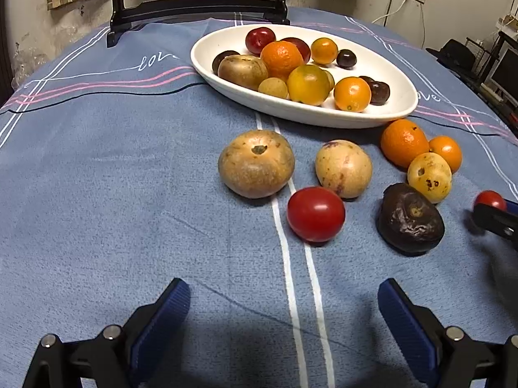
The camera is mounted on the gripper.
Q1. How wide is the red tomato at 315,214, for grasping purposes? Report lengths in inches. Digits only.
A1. 1.2

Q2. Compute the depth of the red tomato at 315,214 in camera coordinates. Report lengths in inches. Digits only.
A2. 5.0

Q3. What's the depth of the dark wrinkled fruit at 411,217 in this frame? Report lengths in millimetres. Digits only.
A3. 137

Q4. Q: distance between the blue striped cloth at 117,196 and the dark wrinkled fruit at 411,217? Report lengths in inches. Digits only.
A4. 7.1

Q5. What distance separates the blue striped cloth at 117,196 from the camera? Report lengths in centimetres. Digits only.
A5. 13.7

